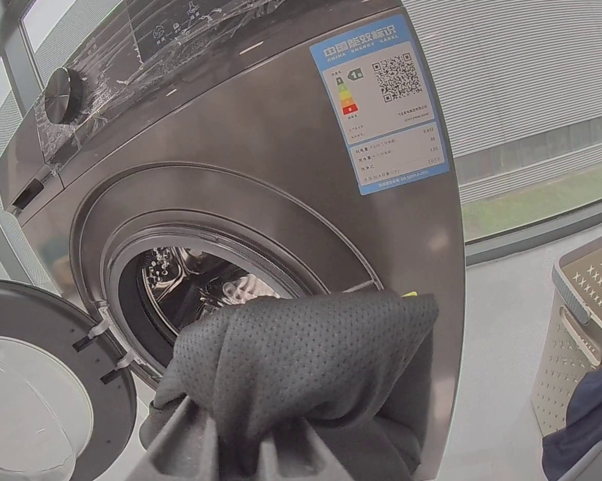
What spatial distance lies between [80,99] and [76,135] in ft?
0.13

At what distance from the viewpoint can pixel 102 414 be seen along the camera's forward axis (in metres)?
0.33

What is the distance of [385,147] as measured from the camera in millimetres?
180

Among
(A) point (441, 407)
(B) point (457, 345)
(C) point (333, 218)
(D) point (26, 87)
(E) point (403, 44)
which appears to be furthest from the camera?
(D) point (26, 87)

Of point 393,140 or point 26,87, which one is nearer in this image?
point 393,140

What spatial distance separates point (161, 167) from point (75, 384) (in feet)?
1.27

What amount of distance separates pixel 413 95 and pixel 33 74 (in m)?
1.78

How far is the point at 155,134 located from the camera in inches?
7.62

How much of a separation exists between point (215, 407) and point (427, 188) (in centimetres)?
18.8

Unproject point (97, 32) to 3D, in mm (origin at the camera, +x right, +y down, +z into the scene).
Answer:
(-173, -196, 156)

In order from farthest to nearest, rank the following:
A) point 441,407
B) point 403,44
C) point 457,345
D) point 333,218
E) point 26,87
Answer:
point 26,87 > point 441,407 > point 457,345 > point 333,218 > point 403,44

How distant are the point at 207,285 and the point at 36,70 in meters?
1.57

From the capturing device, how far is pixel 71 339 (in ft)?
0.97

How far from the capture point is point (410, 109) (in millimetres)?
166

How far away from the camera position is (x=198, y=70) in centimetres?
16.6

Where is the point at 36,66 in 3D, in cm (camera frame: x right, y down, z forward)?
(-137.9, -99.0, 81.4)

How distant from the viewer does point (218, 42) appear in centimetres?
15.4

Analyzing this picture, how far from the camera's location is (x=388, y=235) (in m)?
0.21

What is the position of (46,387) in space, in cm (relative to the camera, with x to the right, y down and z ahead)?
(-35.7, 22.9, 24.6)

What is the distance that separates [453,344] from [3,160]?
2.094 ft

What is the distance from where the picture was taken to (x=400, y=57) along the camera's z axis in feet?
0.50

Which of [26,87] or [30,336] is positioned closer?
[30,336]

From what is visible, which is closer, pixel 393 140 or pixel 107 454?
pixel 393 140
